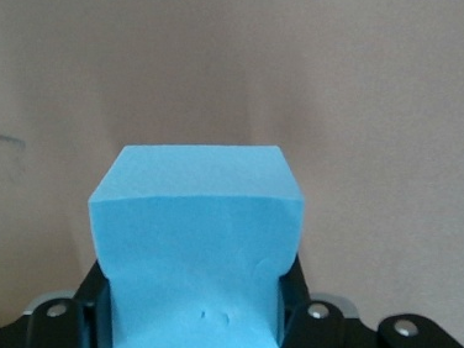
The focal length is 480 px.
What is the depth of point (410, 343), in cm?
10.2
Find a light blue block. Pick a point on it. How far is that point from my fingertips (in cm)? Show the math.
Where the fingertips would meet: at (199, 287), depth ≈ 16.4 cm
Light blue block: at (196, 225), depth ≈ 12.8 cm
Forward = object depth − fingertip depth = 12.8 − 16.4 = -3.6 cm
Right of the fingertips ≈ 0.2 cm
Down from the fingertips ≈ -3.0 cm
Total distance = √(forward² + right² + down²) = √((-3.6)² + 0.2² + (-3.0)²) = 4.7 cm
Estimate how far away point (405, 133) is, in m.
0.218
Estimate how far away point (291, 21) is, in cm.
22.4
